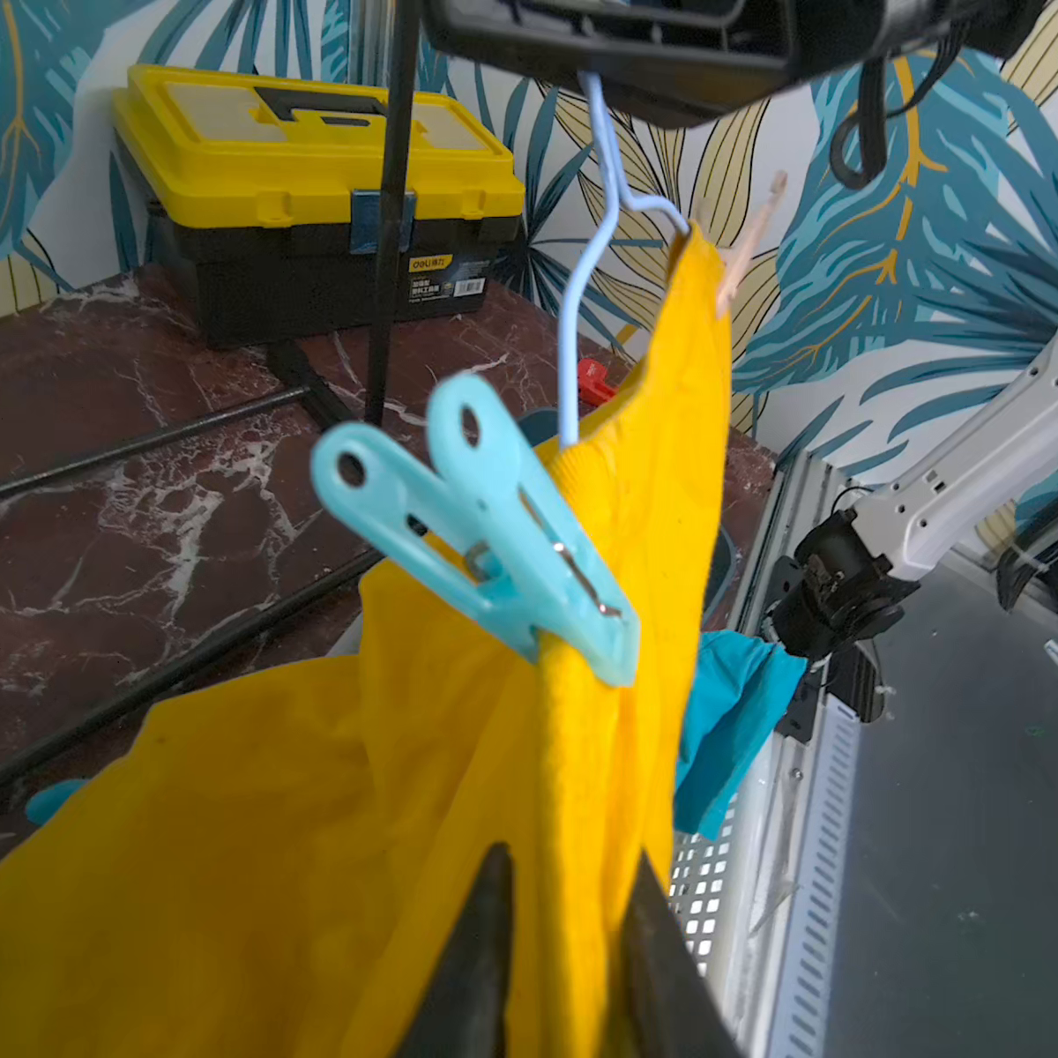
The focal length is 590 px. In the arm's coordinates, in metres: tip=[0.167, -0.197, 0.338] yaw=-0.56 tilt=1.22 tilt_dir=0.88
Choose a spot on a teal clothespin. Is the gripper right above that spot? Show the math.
Teal clothespin: at (487, 531)
Where the gripper would land: (369, 1028)
Gap right in the image ≈ -0.024 m, after correcting for the viewing angle (in raw pixels, the point is right of the landing spot)
Gap up in the image ≈ 0.027 m
Image right, in the arm's axes = (cos(yaw), sin(yaw)) = (cos(-0.56), sin(-0.56)) = (0.847, -0.531)
Image up, in the arm's axes = (-sin(yaw), cos(yaw)) = (0.531, 0.847)
Move = gap right · image right + gap up · image up = -0.024 · (0.847, -0.531) + 0.027 · (0.531, 0.847) = (-0.006, 0.036) m
Goal = tip + move = (0.167, -0.197) + (-0.006, 0.036) = (0.161, -0.161) m
Length of the move = √((-0.006)² + 0.036²) = 0.036 m
Lined up (within 0.02 m)? 0.036 ≥ 0.02, so no
